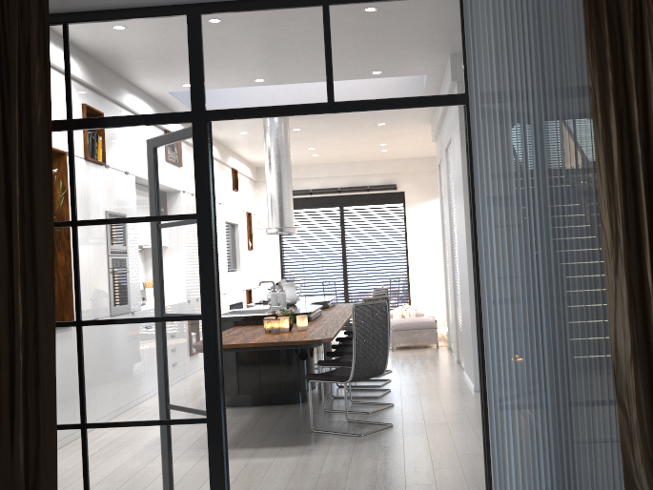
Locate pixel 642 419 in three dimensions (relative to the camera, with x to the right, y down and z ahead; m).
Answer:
(1.41, 0.78, 3.76)

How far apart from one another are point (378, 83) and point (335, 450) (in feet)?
9.56

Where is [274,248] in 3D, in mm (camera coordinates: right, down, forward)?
(-1046, 66, 16937)

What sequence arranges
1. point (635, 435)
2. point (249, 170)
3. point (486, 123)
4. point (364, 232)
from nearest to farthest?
point (635, 435) → point (486, 123) → point (249, 170) → point (364, 232)

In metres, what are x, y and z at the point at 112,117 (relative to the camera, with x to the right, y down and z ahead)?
(-1.09, -0.65, 4.36)

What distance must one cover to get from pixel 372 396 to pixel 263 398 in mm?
1084

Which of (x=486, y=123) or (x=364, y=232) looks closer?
(x=486, y=123)

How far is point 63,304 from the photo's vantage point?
4.37 m

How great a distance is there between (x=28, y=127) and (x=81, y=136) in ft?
1.12

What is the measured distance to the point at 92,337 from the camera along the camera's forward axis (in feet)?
14.3

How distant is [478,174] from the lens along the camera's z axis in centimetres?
394

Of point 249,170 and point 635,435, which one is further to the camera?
point 249,170

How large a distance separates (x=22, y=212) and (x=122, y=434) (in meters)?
1.22

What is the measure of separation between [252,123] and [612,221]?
849cm

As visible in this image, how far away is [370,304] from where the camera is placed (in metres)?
6.68

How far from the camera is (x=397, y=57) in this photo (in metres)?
4.26

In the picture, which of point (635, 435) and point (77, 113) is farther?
point (77, 113)

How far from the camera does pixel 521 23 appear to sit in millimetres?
3965

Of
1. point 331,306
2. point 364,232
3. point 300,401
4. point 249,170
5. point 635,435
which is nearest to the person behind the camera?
point 635,435

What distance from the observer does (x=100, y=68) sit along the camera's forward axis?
438 centimetres

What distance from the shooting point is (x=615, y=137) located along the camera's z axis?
3.79 m

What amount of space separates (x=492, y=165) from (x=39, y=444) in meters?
2.48

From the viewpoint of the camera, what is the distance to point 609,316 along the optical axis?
3.72m
